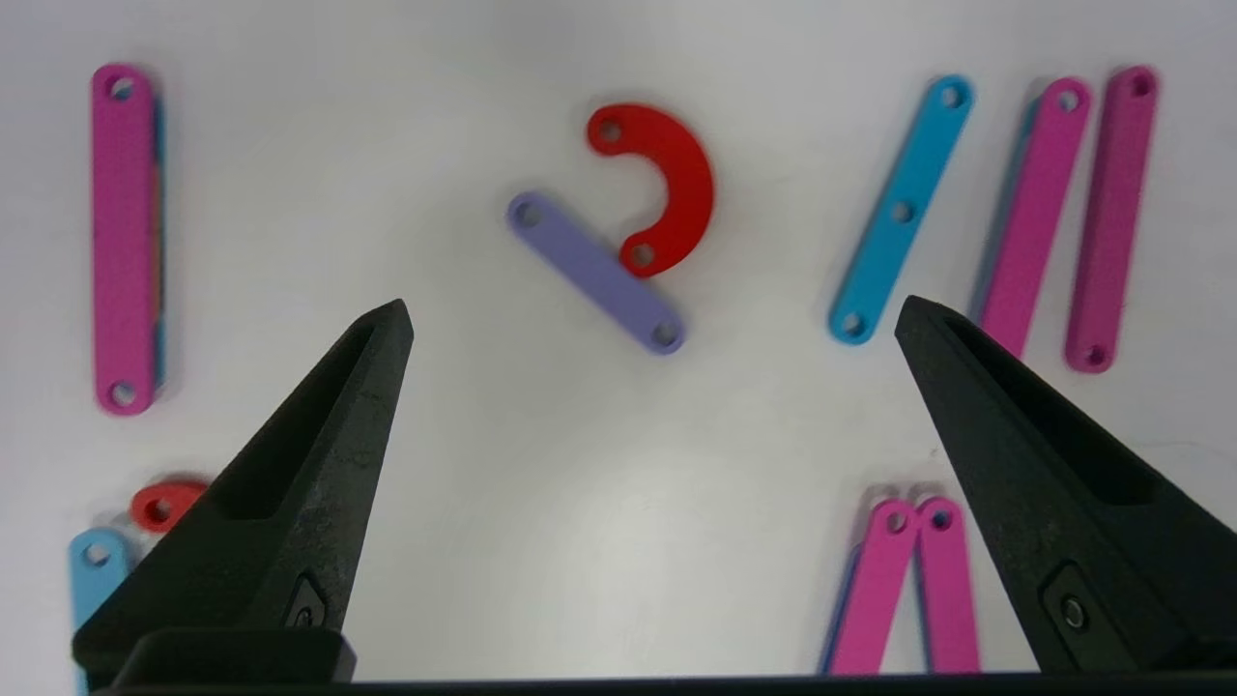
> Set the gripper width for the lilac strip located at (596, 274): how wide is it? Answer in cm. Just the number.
1.9
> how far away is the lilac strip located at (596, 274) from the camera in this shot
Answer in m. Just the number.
0.247
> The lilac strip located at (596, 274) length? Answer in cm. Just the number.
8.8
